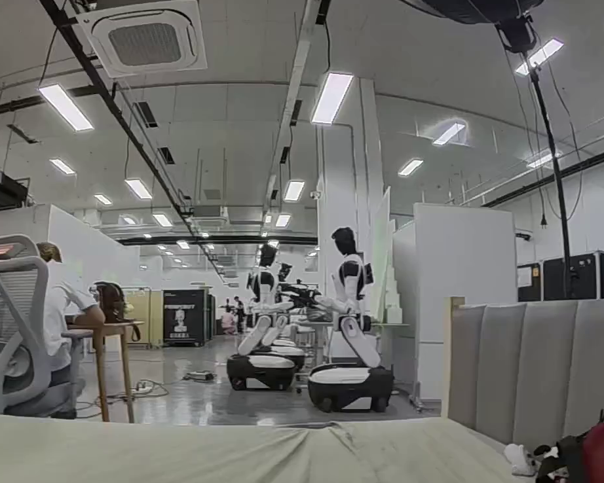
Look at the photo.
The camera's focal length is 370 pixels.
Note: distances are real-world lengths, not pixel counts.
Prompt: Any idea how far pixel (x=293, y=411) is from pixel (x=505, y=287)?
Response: 85.2 in

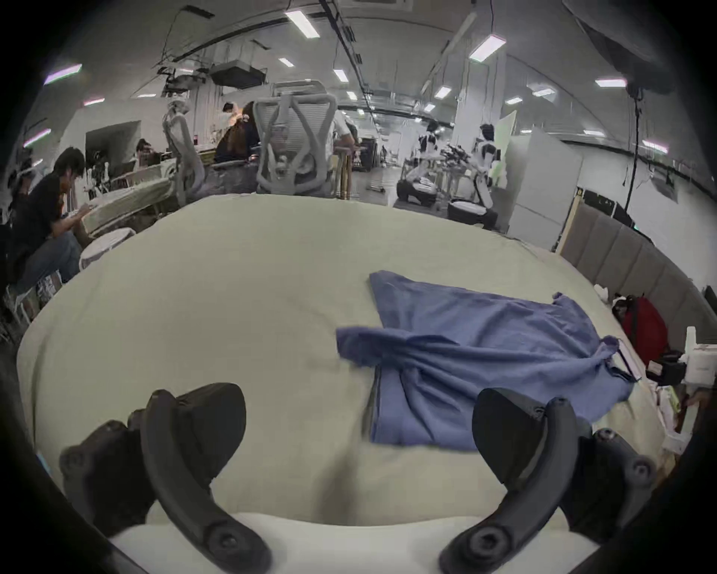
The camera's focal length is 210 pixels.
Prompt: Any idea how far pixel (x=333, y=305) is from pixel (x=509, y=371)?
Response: 10.4 in

